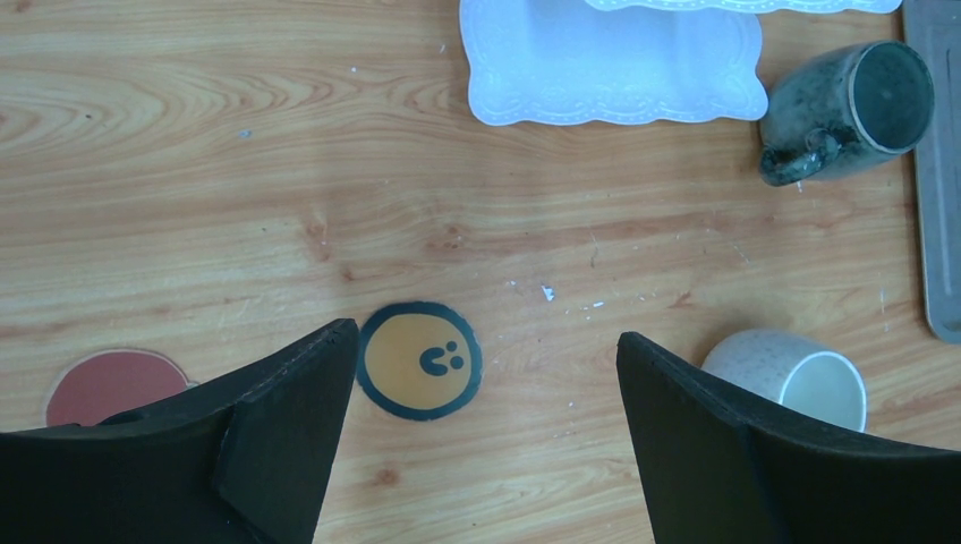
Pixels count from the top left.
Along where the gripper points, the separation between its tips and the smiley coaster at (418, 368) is 8.7cm.
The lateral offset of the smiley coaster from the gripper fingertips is 5.0cm left.
